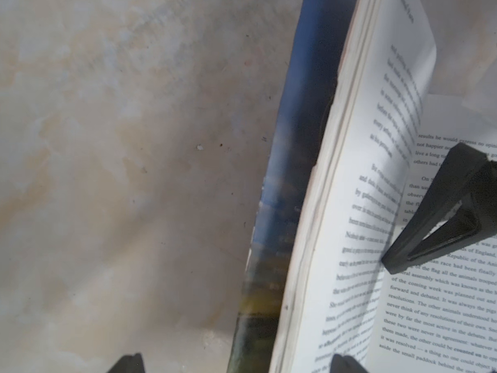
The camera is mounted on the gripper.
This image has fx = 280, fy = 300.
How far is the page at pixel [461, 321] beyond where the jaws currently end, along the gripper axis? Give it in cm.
7.6 centimetres

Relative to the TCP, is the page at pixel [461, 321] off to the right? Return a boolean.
True

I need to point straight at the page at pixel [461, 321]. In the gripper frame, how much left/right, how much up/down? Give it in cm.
17.1 centimetres right, then 7.6 centimetres down

